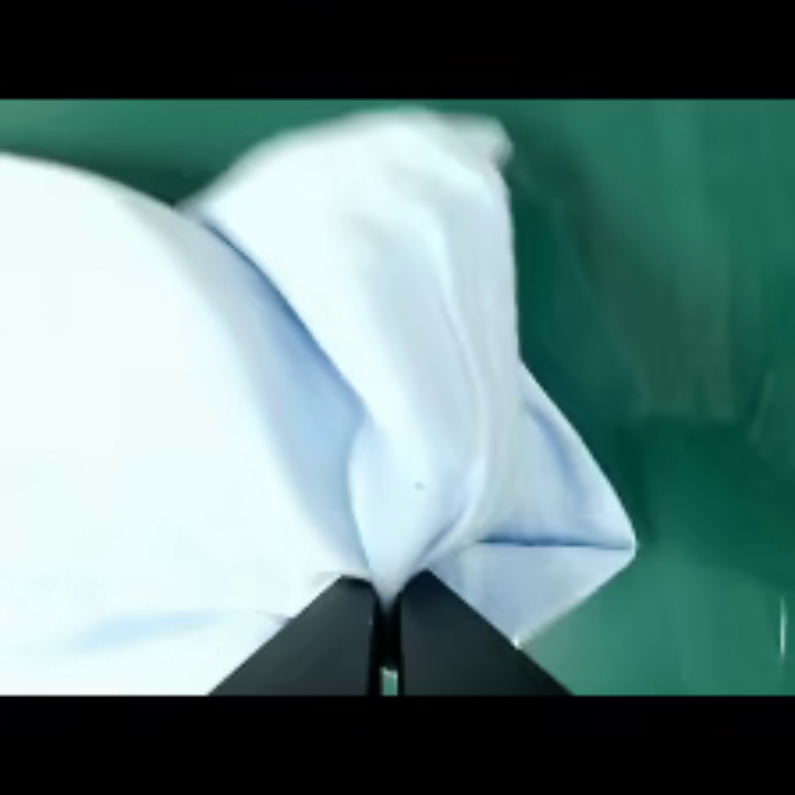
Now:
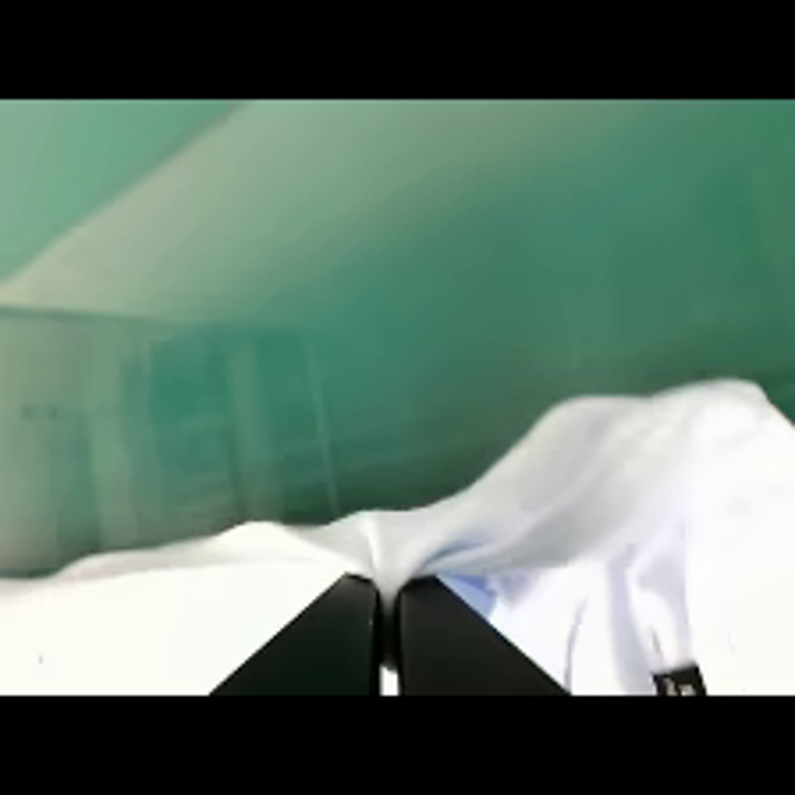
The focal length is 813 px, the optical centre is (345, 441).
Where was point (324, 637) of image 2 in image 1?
on the gripper
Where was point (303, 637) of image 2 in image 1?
on the gripper
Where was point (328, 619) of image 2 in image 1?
on the gripper
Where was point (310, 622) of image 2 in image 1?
on the gripper
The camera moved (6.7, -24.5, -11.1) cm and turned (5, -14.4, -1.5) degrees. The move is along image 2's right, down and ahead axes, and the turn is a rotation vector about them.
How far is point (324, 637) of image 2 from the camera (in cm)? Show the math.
Match in image 1: it moves with the camera, so can't triangulate
Depth by eye ≈ 12.4 cm
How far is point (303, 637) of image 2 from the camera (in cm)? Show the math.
Match in image 1: it moves with the camera, so can't triangulate
Depth by eye ≈ 12.4 cm
